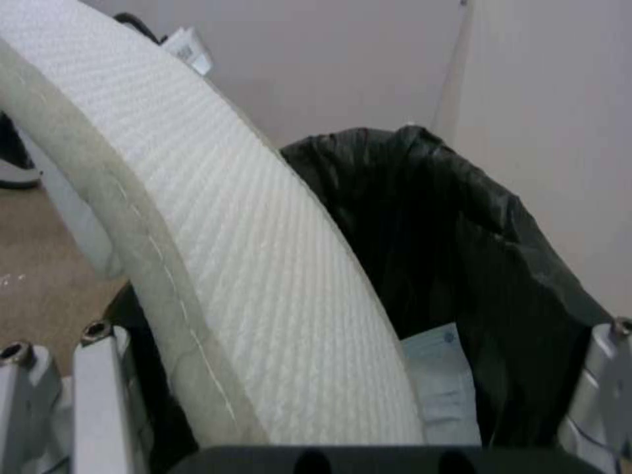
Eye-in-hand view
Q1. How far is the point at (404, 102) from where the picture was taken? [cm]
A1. 101.0 cm

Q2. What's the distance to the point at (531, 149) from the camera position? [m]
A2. 0.834 m

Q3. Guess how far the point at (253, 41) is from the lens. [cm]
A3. 76.0 cm

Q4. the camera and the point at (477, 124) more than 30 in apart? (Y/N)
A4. Y

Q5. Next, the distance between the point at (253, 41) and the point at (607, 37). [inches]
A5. 29.7 in

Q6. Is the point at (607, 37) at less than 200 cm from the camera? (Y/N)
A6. Y

